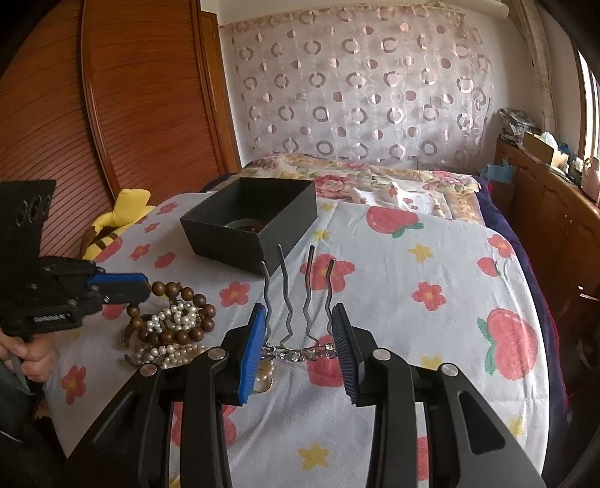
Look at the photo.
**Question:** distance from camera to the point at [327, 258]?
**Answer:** 25 centimeters.

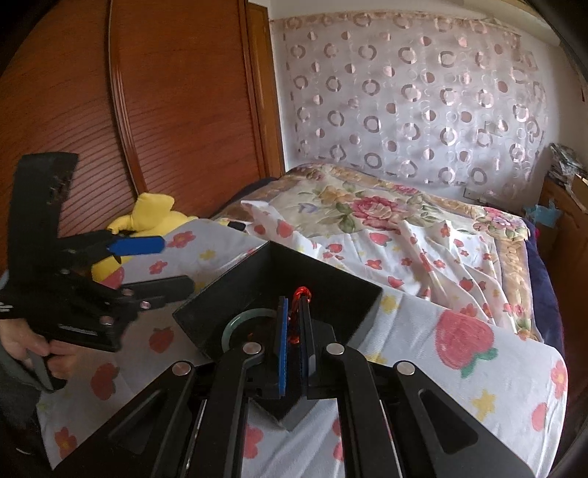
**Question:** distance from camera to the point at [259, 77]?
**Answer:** 97 centimeters.

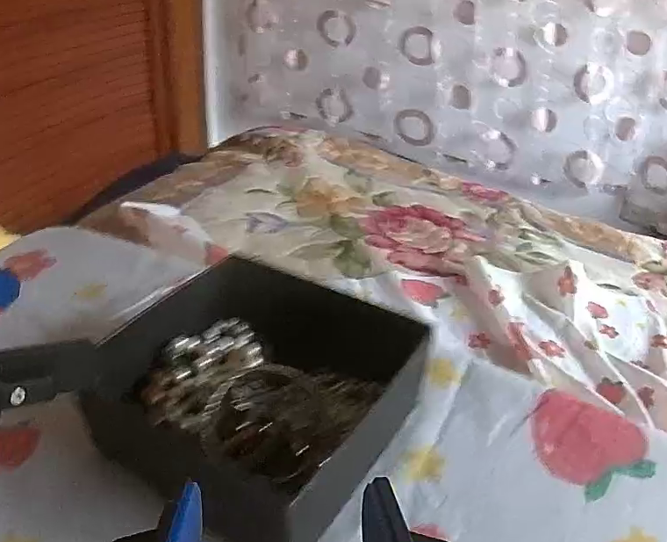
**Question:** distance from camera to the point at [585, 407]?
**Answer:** 29 centimeters.

